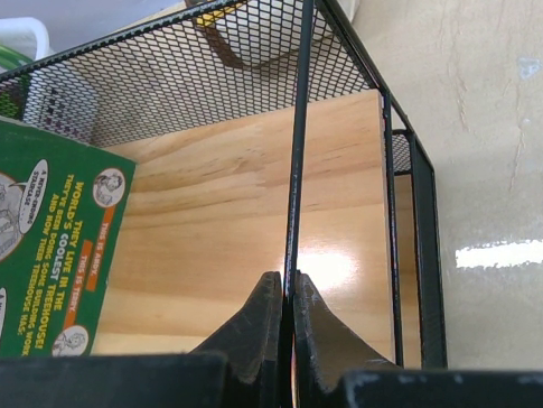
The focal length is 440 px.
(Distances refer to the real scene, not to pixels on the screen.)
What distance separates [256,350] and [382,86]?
0.156 metres

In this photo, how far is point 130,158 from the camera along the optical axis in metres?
0.272

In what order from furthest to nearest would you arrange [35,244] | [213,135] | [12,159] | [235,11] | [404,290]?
1. [404,290]
2. [213,135]
3. [35,244]
4. [12,159]
5. [235,11]

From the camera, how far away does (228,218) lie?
0.231 metres

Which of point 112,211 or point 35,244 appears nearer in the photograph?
point 35,244

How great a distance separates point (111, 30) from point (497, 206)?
1.595 ft

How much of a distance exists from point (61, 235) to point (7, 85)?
0.255 feet

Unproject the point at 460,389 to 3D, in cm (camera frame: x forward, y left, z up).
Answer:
(3.1, -1.4, -1.4)

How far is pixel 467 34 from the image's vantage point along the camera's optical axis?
1.171 ft

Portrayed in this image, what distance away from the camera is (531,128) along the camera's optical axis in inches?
12.69

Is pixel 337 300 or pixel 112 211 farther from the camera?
pixel 112 211

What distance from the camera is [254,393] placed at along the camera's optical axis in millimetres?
42

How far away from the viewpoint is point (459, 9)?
1.193ft

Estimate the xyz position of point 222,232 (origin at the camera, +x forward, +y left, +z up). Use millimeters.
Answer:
(232, 26, -15)

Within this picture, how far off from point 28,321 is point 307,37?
195mm

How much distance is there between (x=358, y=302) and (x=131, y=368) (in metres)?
0.168

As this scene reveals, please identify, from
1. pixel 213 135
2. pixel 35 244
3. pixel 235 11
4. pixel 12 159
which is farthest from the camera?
pixel 213 135

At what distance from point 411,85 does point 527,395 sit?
373mm

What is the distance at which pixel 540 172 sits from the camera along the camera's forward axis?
12.37 inches

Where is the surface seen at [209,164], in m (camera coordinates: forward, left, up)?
(0.244, 0.033, 0.021)

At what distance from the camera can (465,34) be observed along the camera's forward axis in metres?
0.358

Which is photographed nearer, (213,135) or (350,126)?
(350,126)

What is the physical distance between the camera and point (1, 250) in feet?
0.662
